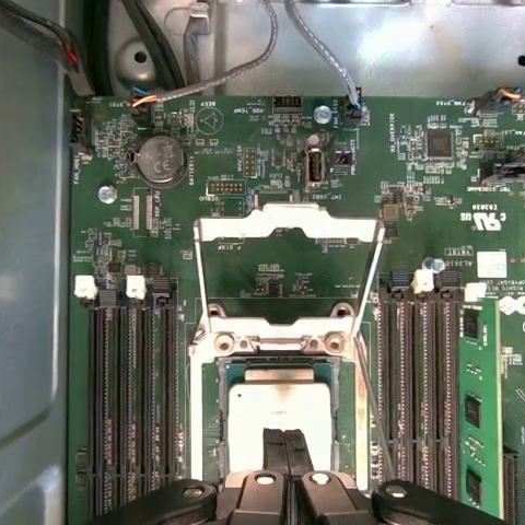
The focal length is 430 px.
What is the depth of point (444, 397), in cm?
18.4
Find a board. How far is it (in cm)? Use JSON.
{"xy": [415, 166], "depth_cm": 19.1}
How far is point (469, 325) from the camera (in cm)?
17.3
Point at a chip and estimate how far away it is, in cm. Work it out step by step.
Pixel: (439, 139)
Edge pixels: (439, 130), (439, 158)
Apparent span = 158 - 130 = 28 px
Real span ~ 1.2 cm
Distance from the camera = focal length * real span / apparent span = 430 * 1.2 / 28 = 18.4 cm
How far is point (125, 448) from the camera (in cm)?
18.3
